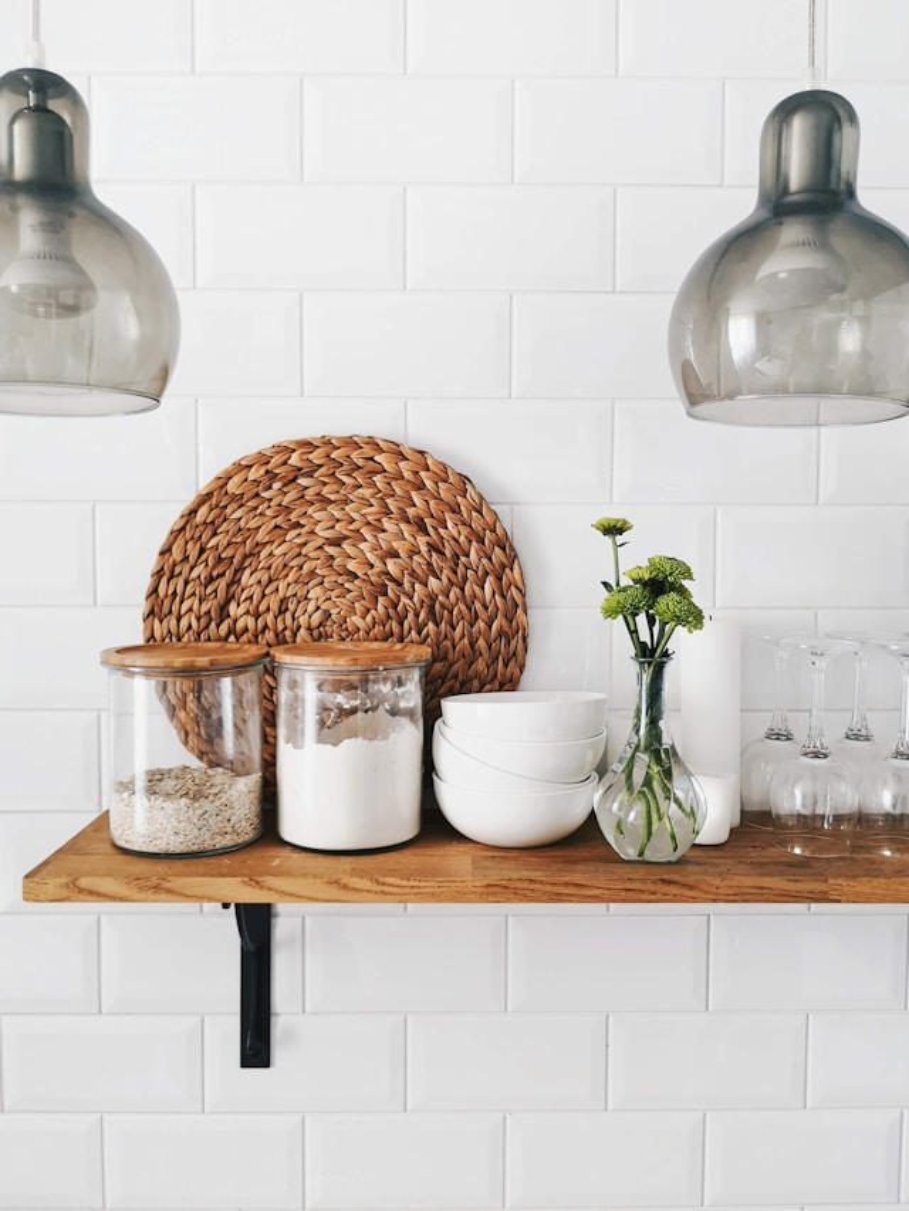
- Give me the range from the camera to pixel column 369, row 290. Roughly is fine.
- 1.5 m
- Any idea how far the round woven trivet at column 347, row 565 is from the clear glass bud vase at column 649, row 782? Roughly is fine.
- 0.4 m
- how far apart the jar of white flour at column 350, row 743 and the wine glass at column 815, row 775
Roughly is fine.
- 0.4 m
